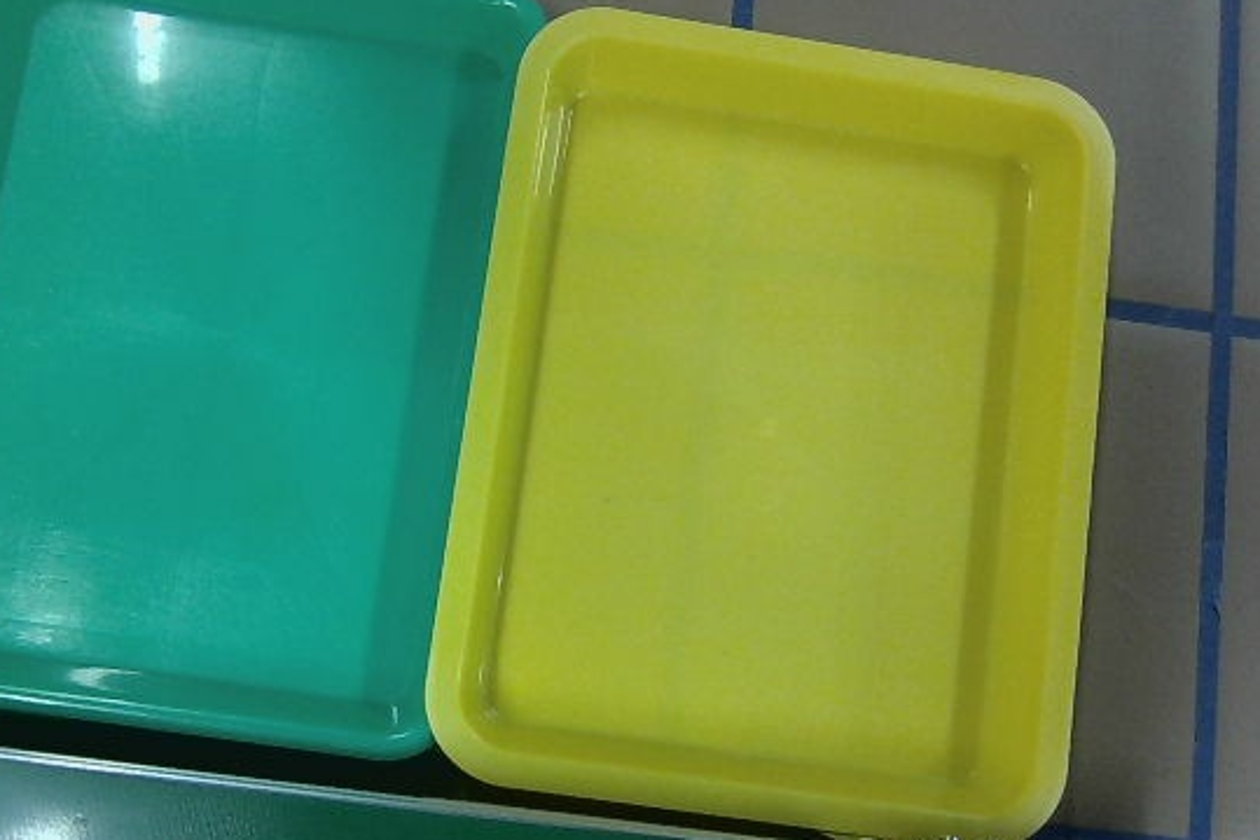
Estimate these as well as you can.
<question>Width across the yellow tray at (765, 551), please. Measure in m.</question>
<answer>Best guess: 0.258 meters.</answer>
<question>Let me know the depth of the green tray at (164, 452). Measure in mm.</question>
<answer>Depth: 464 millimeters.</answer>
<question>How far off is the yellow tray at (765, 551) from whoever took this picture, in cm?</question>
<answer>Roughly 47.1 centimeters.</answer>
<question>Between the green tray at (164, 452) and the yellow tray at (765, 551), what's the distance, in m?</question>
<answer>Just about 0.261 meters.</answer>
